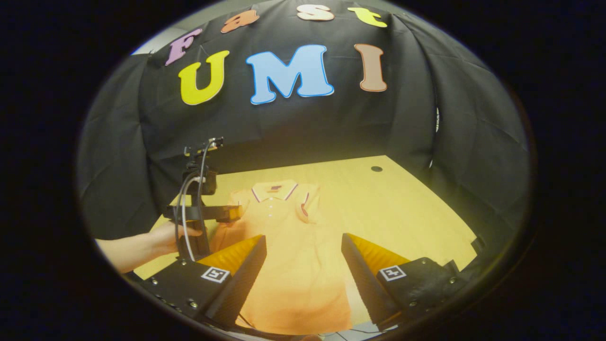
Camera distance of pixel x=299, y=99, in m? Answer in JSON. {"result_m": 0.560}
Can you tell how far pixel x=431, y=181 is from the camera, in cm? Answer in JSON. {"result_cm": 65.2}
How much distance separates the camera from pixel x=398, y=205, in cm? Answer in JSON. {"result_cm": 41.9}
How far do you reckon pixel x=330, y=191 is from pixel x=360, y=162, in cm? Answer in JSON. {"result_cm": 29.4}
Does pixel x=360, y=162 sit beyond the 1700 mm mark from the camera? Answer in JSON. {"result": false}
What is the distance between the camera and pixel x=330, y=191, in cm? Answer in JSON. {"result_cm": 54.1}
